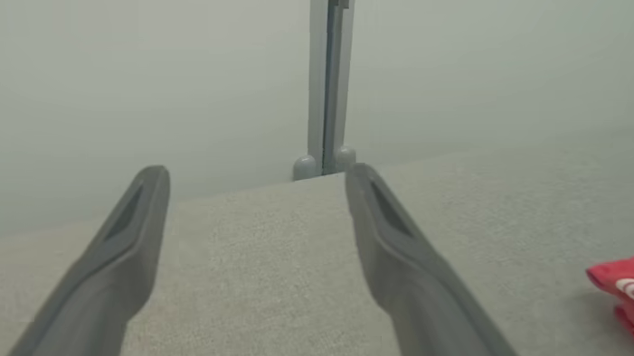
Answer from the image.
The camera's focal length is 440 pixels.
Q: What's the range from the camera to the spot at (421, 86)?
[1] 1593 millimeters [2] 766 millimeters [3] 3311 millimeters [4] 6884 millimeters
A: 2
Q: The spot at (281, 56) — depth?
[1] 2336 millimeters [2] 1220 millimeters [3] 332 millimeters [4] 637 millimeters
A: 4
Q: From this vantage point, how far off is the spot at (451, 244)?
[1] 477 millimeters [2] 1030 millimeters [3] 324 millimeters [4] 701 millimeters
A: 3
